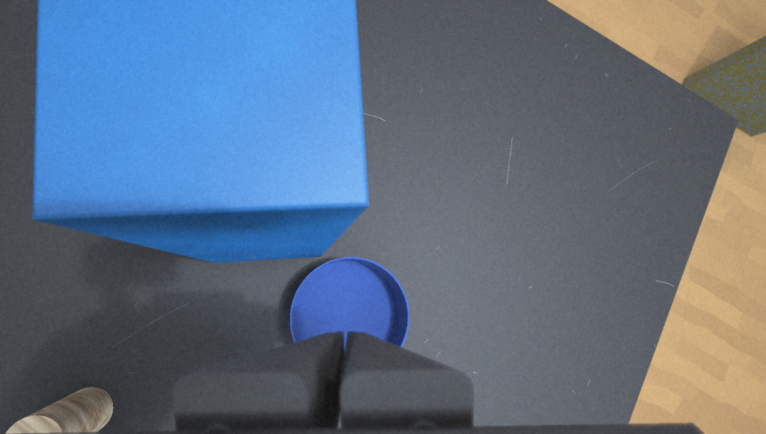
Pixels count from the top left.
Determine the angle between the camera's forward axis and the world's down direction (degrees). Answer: approx. 13°
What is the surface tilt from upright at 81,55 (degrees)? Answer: approx. 90°
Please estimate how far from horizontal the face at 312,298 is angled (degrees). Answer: approx. 0°
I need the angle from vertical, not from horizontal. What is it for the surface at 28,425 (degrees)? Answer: approx. 90°
